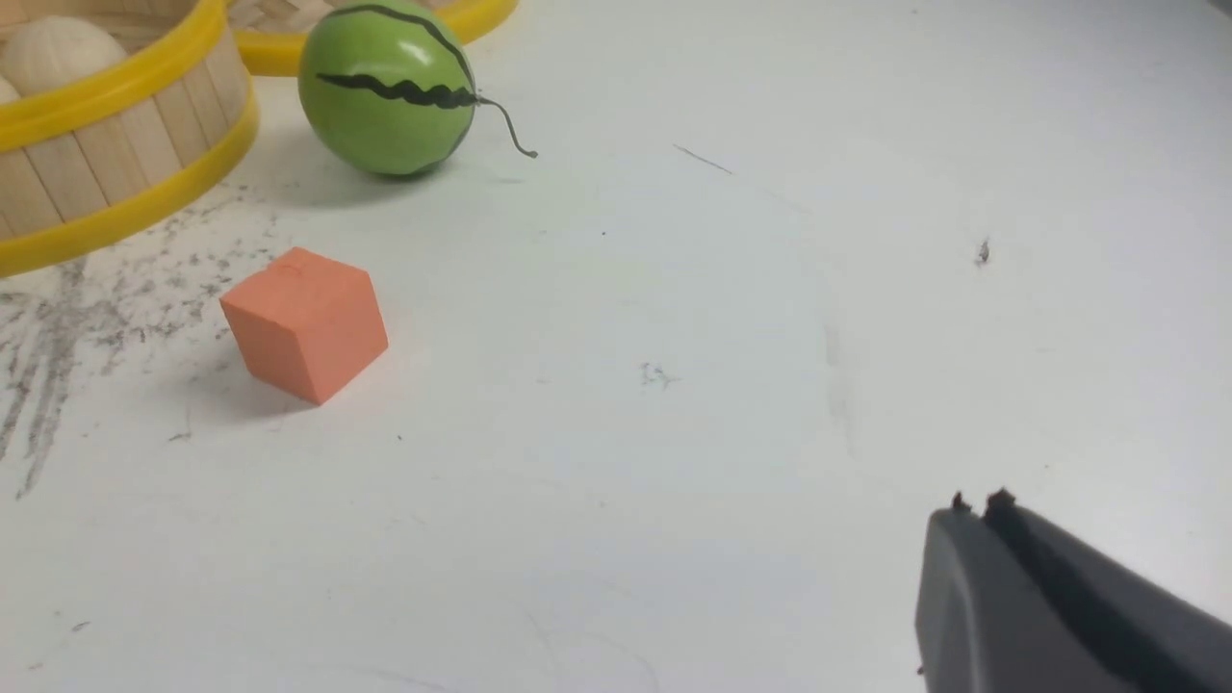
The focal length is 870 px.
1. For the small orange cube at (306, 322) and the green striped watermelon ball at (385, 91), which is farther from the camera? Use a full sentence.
Given the small orange cube at (306, 322) and the green striped watermelon ball at (385, 91), the farther one from the lens is the green striped watermelon ball.
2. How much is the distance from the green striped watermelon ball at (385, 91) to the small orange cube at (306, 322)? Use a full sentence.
Going straight from the green striped watermelon ball at (385, 91) to the small orange cube at (306, 322) covers 12.6 cm.
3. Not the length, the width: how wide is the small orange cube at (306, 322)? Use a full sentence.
The real-world width of the small orange cube at (306, 322) is close to 5.5 cm.
